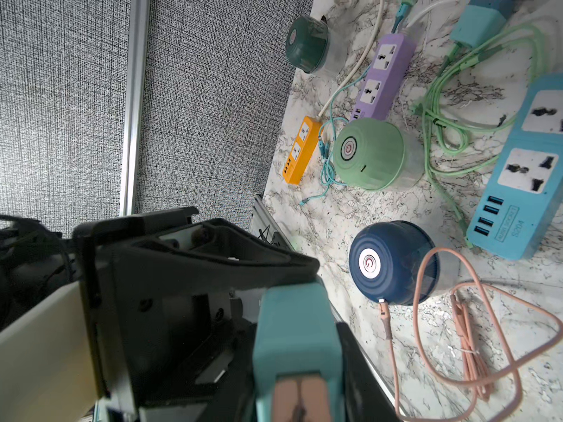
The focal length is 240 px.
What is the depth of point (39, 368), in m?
0.086
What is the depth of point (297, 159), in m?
0.582
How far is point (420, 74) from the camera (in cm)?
35.2
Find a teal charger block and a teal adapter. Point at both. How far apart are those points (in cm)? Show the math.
Teal charger block: at (298, 345), depth ≈ 7.0 cm
Teal adapter: at (485, 15), depth ≈ 26.1 cm
Offset in the image plane ≈ 31.3 cm
Depth offset = 26.1 - 7.0 = 19.1 cm
Total distance = √(offset in the image plane² + depth offset²) = √(31.3² + 19.1²) = 36.7 cm
